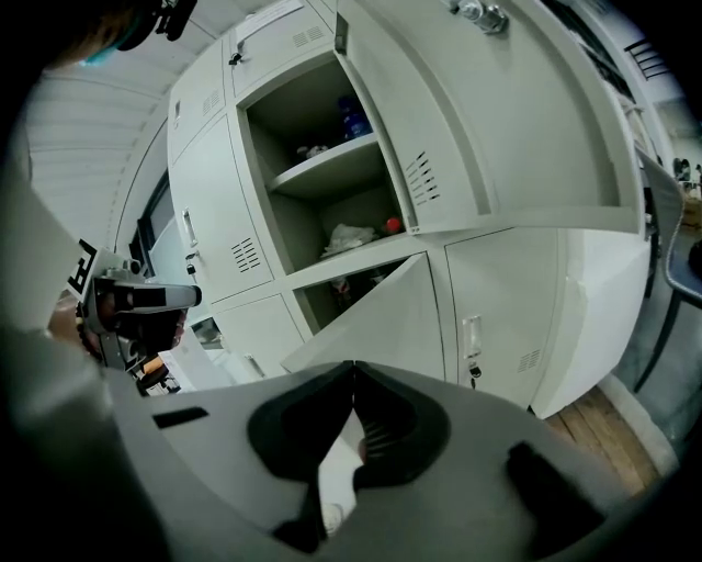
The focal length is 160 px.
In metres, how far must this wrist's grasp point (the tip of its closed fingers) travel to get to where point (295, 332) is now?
0.28

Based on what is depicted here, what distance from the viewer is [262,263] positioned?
31.9 centimetres

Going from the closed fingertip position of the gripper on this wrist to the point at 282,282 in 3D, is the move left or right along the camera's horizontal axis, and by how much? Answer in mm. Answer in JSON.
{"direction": "left", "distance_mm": 134}

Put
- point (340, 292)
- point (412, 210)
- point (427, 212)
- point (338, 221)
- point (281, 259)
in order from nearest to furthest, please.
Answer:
point (427, 212)
point (412, 210)
point (281, 259)
point (340, 292)
point (338, 221)

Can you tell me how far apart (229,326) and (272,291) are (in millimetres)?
217

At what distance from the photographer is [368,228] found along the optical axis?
0.59 m

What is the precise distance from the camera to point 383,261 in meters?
0.28

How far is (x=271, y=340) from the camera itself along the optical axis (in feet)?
1.25

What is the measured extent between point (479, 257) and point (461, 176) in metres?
0.18

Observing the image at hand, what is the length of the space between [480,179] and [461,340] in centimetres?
30.0

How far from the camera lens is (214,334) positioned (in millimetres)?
2068

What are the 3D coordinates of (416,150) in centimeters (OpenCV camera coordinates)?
(8.3, -16.5, 17.3)

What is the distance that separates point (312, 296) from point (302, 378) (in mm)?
337

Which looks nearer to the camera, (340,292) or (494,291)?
(494,291)

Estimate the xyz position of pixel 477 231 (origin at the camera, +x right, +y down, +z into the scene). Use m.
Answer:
(0.208, -0.080, 0.230)

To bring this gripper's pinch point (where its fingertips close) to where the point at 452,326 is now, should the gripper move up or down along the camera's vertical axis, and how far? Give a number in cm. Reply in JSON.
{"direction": "down", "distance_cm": 3.7}

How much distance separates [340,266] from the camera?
29.1cm

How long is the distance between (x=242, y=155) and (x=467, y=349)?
0.62 m

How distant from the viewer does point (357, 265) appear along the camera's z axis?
0.935 feet

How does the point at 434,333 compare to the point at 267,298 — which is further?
the point at 267,298

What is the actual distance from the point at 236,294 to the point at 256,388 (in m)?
0.38

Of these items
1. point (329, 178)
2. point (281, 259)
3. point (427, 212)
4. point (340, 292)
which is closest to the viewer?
point (427, 212)

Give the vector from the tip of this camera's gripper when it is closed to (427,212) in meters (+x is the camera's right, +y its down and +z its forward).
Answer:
(0.113, -0.148, 0.106)

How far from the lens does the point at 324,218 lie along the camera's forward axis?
675 mm

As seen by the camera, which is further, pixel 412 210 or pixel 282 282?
pixel 282 282

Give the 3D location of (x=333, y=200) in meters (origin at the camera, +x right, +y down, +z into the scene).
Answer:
(-0.072, -0.327, 0.644)

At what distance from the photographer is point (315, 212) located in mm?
628
